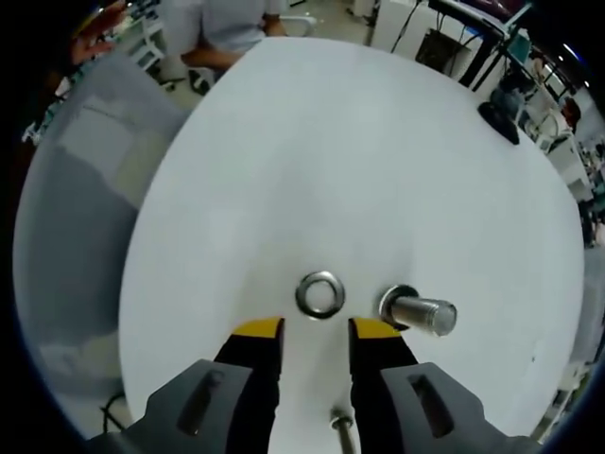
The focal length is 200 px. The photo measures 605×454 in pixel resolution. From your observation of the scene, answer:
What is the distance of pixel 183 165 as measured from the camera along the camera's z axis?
17.0 centimetres

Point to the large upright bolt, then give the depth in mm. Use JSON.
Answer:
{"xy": [423, 313], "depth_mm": 85}

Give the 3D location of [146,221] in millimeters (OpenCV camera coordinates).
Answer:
(-166, -10, 156)

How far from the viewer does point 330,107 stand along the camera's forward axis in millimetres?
185

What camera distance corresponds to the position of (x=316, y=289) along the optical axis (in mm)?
141

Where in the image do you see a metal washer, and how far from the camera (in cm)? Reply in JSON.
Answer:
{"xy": [320, 294], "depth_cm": 14.0}

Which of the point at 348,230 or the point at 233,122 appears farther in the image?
the point at 233,122

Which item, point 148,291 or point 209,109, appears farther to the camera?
point 209,109

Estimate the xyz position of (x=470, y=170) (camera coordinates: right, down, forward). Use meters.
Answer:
(0.186, -0.070, 0.168)

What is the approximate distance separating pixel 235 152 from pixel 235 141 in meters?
0.015

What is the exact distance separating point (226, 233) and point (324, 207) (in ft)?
0.267

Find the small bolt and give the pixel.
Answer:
(340, 422)

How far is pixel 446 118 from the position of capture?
0.617 feet

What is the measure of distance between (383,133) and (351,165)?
2.23 inches

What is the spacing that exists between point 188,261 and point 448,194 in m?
0.246

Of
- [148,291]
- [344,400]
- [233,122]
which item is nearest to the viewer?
[344,400]

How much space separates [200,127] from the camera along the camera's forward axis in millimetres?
183

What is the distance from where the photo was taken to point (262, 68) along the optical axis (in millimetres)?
210

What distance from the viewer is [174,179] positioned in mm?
166

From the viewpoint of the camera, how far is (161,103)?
0.522 ft
